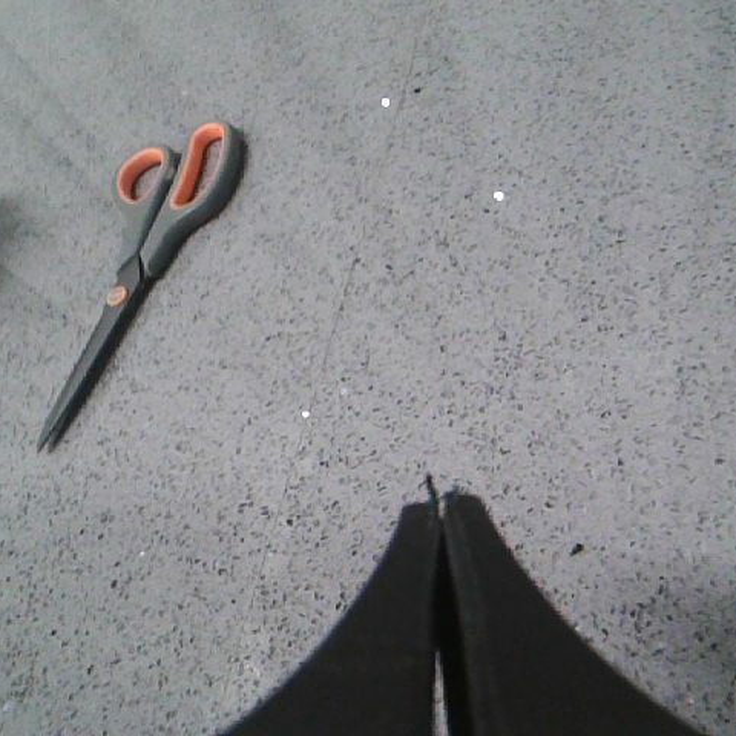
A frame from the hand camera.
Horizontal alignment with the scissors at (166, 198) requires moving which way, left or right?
left
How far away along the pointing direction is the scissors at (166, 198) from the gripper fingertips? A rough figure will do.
0.30 m
